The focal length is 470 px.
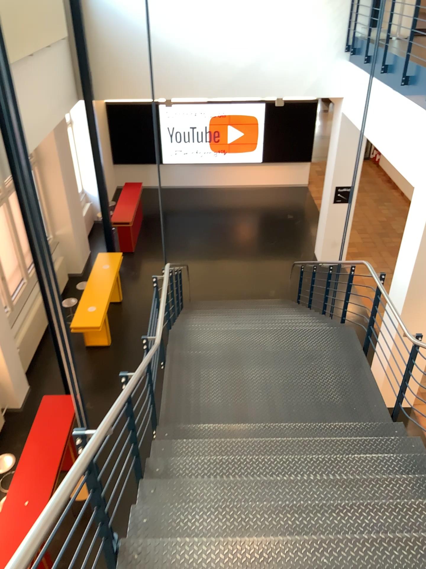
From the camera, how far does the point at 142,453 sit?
3.43m

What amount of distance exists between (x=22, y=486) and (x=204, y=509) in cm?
154

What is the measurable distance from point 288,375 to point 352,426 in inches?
38.0

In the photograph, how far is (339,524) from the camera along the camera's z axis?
263 centimetres

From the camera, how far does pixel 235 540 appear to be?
2490 millimetres

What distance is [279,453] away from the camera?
3602 mm

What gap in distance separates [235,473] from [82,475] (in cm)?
165

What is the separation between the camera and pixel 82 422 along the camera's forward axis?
206 centimetres

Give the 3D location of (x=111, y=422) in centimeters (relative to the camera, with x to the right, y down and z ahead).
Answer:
(-42, 59, 195)

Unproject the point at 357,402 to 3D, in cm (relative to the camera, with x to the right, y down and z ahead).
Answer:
(138, 118, 450)

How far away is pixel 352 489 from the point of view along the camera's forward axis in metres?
3.02

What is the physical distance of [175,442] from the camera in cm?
380

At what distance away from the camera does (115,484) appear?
8.28 ft

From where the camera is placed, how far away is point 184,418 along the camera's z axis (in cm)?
427

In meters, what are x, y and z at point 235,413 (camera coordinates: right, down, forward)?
(0.21, 1.23, 4.33)
